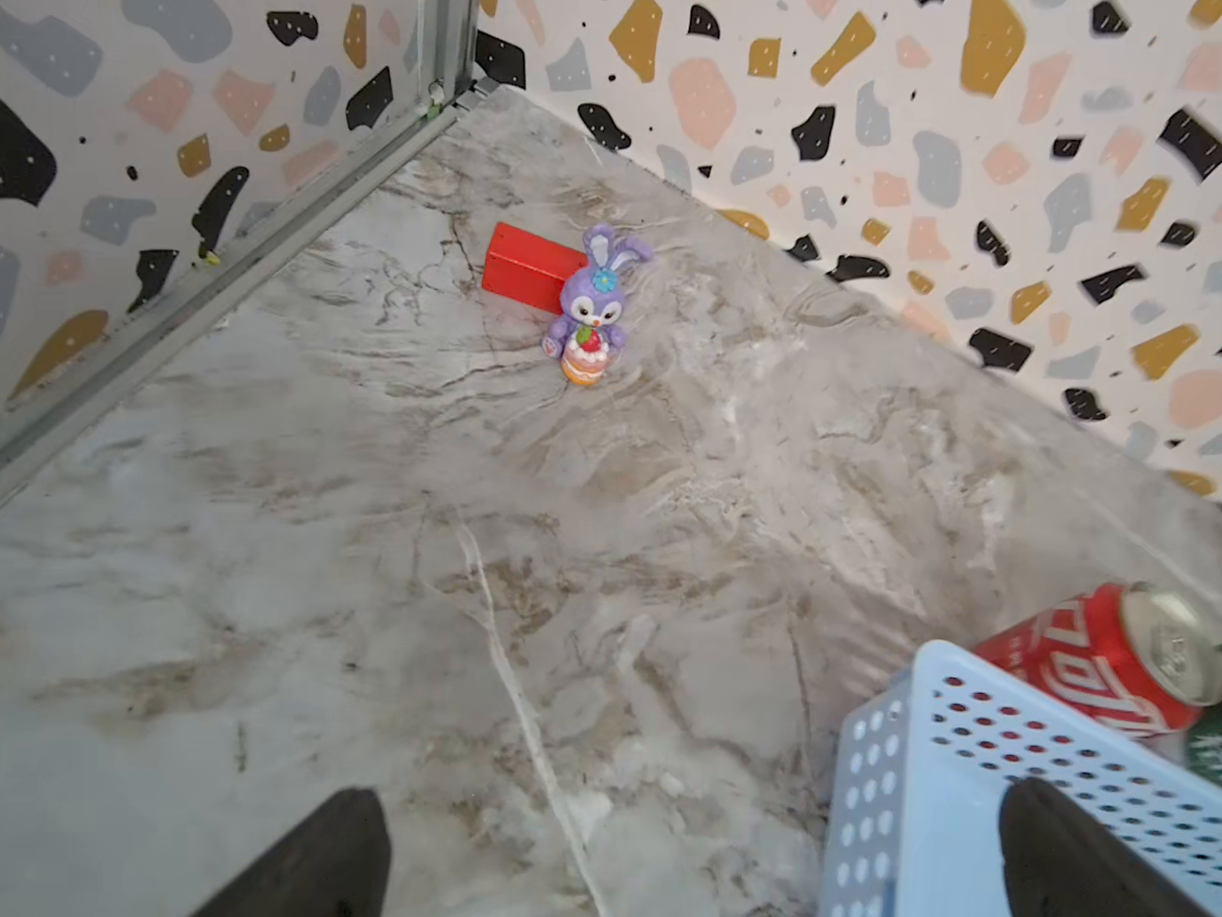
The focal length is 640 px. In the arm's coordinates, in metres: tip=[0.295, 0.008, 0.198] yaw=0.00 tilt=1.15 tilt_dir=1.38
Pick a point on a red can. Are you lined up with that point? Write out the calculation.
Red can: at (1121, 653)
Where the gripper would land if lowered vertically: (493, 906)
Offset right in the picture ~ 0.229 m
Offset up in the picture ~ 0.082 m
Picture right, in the arm's axes = (cos(yaw), sin(yaw)) = (cos(0.00), sin(0.00)) = (1.000, 0.000)
Picture up, in the arm's axes = (-sin(yaw), cos(yaw)) = (0.000, 1.000)
Move = offset right * picture right + offset up * picture up = 0.229 * (1.000, 0.000) + 0.082 * (0.000, 1.000) = (0.229, 0.082) m
Target = tip + move = (0.295, 0.008) + (0.229, 0.082) = (0.524, 0.090) m
Distance to move = sqrt(0.229**2 + 0.082**2) = 0.243 m
Lined up (within 0.02 m)? 0.243 >= 0.02, so no
